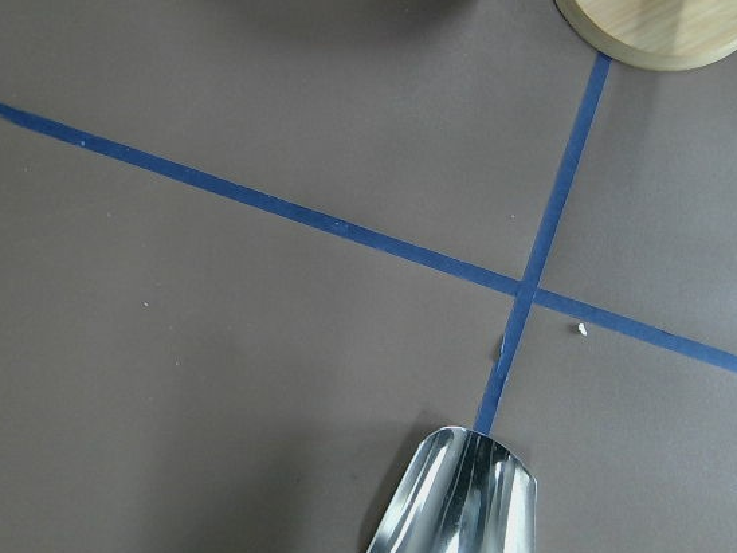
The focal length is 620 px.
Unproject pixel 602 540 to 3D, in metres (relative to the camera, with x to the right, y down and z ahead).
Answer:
(0.138, 0.156, 0.369)

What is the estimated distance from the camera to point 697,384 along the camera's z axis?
37.8cm

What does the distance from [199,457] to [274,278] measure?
0.114 m

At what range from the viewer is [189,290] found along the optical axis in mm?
373

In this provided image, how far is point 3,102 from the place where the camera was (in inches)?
14.92

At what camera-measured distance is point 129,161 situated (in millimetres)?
379

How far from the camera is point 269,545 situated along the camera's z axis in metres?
0.361

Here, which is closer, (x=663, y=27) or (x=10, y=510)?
(x=10, y=510)

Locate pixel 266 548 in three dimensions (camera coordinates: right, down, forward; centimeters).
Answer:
(-6.0, 15.9, 36.1)

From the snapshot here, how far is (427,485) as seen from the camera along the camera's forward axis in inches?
13.84

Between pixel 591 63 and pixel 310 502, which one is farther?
pixel 591 63

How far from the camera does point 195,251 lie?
0.375 metres

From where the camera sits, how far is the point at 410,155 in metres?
0.385

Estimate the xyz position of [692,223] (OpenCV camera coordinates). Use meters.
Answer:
(0.200, -0.033, 0.387)

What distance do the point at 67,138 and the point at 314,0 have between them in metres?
0.176

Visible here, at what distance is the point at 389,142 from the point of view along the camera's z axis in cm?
38.5

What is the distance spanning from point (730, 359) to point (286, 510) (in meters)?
0.282

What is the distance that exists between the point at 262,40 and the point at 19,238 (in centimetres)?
19.2

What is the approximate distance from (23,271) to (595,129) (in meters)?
0.361

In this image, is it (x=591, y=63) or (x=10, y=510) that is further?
(x=591, y=63)

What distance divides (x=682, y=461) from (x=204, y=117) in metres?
0.357
